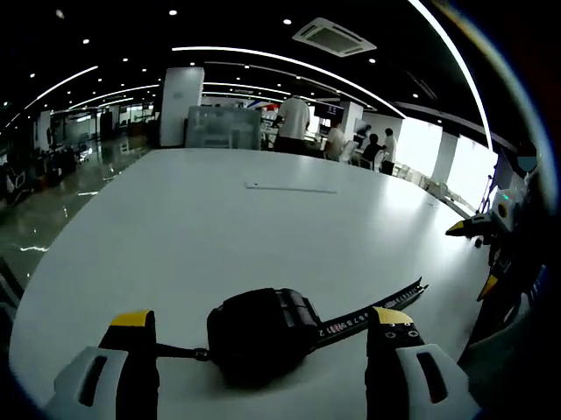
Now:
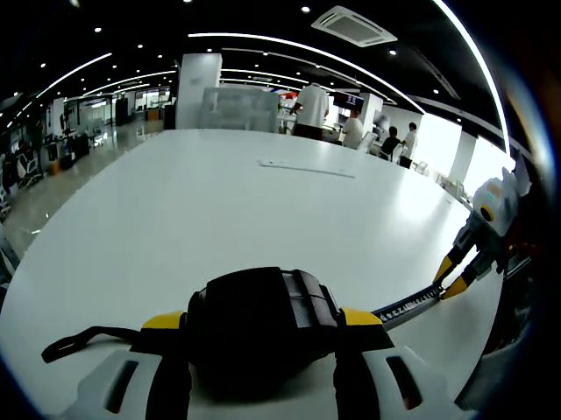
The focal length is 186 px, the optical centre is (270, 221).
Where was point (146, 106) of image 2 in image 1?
[130, 120]
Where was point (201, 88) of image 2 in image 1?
[185, 105]
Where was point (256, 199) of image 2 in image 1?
[247, 221]
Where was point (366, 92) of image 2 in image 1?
[347, 100]
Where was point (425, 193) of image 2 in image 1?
[408, 198]
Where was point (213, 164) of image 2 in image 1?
[203, 186]
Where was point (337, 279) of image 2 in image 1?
[325, 288]
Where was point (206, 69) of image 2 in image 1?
[189, 83]
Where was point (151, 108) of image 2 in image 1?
[134, 122]
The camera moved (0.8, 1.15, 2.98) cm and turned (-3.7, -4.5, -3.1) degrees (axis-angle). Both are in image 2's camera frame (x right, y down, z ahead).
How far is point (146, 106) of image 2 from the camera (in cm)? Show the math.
In image 1: (130, 120)
Lens distortion: too large to triangulate
Depth by eye: about 402.5 cm
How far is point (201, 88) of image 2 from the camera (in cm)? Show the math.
In image 1: (185, 105)
Lens distortion: too large to triangulate
Depth by eye: about 347.7 cm
